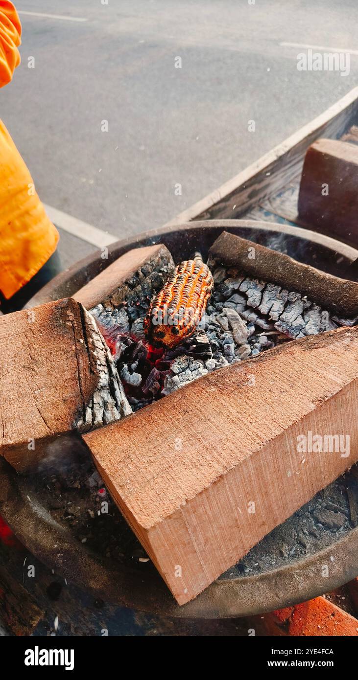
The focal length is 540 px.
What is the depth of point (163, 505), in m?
0.581
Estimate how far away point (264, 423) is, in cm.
63.6
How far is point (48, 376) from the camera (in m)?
0.701
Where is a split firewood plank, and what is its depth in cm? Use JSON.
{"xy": [124, 276], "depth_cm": 89.2}
